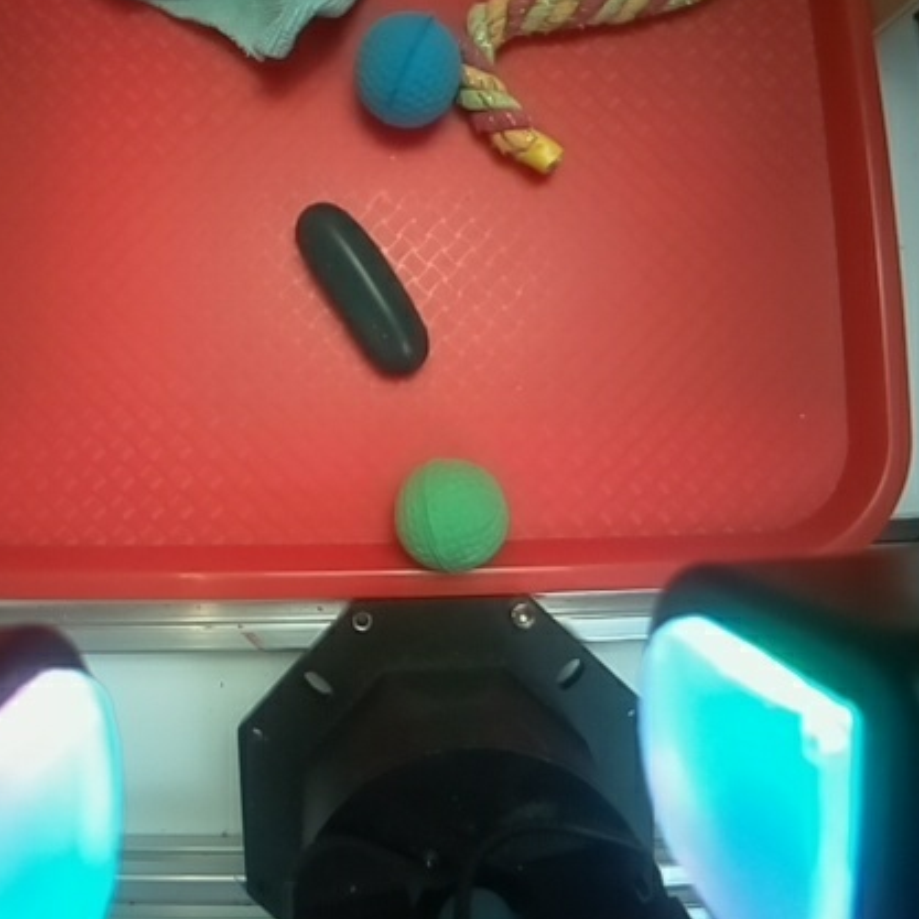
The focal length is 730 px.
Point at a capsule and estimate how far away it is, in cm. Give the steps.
Pixel: (362, 287)
Edge pixels: (308, 207), (416, 368)
Size in the image = sqrt((416 - 308)^2 + (368 - 207)^2) = 194 px
True size: about 7.2 cm
Distance = focal length * true size / size in the image = 730 * 7.2 / 194 = 27.1 cm
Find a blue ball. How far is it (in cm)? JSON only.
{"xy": [413, 69], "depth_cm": 25.5}
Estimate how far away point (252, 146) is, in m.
0.290
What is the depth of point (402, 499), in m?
0.259
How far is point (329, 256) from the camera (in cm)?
26.6
